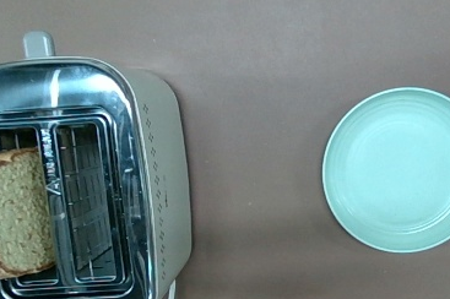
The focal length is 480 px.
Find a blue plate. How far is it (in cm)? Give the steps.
Position in the image: (405, 164)
Edge pixels: (405, 87), (405, 251)
Span in pixels = 251 - 87 = 164 px
True span ≈ 20.0 cm
Distance = focal length × true span / span in pixels = 480 × 20.0 / 164 = 58.5 cm
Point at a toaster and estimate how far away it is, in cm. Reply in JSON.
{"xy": [99, 120], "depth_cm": 39.8}
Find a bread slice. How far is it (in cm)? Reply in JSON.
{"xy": [5, 195], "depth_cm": 38.4}
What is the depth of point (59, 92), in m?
0.393
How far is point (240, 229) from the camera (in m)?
0.600
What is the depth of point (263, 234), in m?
0.601
